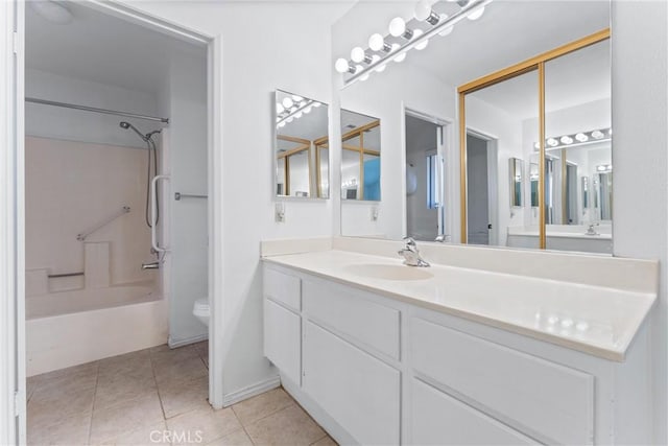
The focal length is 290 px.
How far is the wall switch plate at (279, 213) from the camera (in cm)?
181.6
